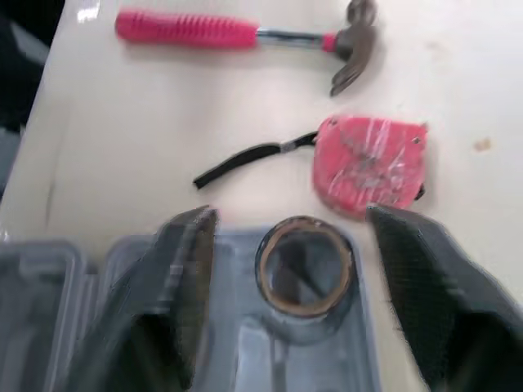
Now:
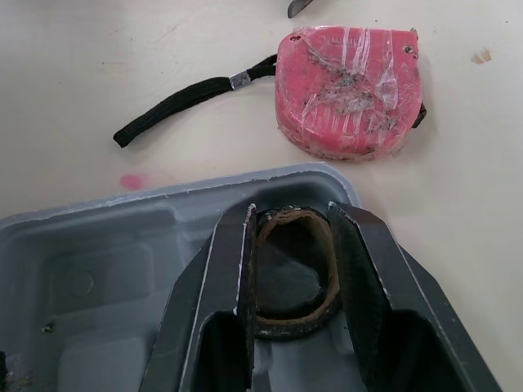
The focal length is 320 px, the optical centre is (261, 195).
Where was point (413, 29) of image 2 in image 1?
[424, 124]
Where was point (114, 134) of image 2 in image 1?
[194, 179]
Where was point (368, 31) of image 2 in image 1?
[389, 122]
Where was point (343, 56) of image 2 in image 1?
[366, 142]
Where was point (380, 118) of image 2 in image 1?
[387, 194]
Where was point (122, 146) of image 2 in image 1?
[198, 188]
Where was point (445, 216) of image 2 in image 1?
hidden
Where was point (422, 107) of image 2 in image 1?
[422, 187]
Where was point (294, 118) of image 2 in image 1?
[324, 187]
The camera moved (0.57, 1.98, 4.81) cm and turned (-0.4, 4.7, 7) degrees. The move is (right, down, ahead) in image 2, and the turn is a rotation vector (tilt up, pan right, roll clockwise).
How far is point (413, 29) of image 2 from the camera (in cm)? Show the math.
Match in image 1: (424, 124)
Lens distortion: small
Without the rotation = (424, 124) rotated by (0.4, -4.7, -7) degrees = (383, 107)
Disparity in y = 107 − 29 = 78 px
Pixels from centre = 107 − 195 = -88 px
Depth = (focal length × move down − pixels from centre × move ahead) ÷ disparity = (320 × 1.98 − (-88) × 4.81) ÷ 78 = (633.6 − (-423.28)) ÷ 78 = 1056.88 ÷ 78 = 13.5 cm
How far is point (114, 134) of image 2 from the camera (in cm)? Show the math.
Match in image 1: (194, 179)
Lens distortion: small
Without the rotation = (194, 179) rotated by (0.4, -4.7, -7) degrees = (164, 186)
Disparity in y = 186 − 134 = 52 px
Pixels from centre = 186 − 195 = -9 px
Depth = (focal length × move down − pixels from centre × move ahead) ÷ disparity = (320 × 1.98 − (-9) × 4.81) ÷ 52 = (633.6 − (-43.29)) ÷ 52 = 676.89 ÷ 52 = 13.0 cm
